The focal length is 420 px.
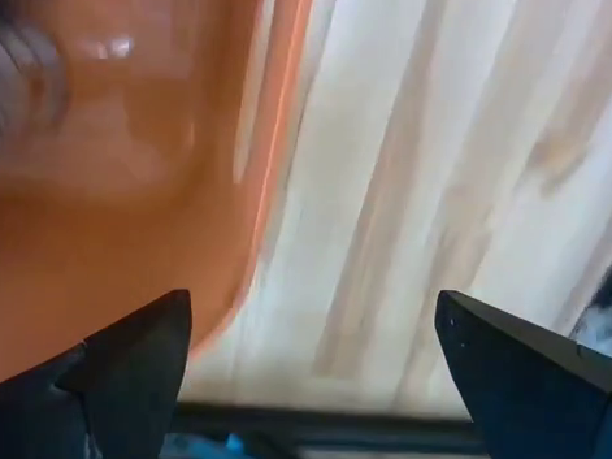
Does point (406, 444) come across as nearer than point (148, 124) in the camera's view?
No

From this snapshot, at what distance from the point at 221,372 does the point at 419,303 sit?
135 mm

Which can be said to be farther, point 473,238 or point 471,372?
point 473,238

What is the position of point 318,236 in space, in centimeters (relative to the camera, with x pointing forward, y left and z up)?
(24.2, -0.7, -0.4)

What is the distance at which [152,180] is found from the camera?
0.206m

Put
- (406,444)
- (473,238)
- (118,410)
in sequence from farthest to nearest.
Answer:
(406,444) > (473,238) > (118,410)

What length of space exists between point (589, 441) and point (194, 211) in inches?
6.87

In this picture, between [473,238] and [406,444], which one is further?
[406,444]

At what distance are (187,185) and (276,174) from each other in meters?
0.046

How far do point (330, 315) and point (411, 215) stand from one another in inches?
3.10

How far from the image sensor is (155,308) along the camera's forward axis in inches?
3.50

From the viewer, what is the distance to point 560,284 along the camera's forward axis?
0.293 m

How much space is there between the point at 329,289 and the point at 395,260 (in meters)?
0.044

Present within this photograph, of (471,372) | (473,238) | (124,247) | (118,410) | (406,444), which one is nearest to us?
(118,410)

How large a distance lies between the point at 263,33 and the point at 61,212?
0.129m

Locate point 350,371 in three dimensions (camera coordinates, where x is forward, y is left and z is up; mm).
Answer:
(288, -29, -96)

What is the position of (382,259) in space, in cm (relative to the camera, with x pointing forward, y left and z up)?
(25.7, -4.5, -1.8)

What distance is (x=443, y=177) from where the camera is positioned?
24.3 centimetres

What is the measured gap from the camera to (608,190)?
0.269m

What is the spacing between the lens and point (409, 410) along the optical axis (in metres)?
0.315

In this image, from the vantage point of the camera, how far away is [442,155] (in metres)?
0.237

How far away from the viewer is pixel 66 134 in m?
0.191

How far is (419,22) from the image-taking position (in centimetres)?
20.7
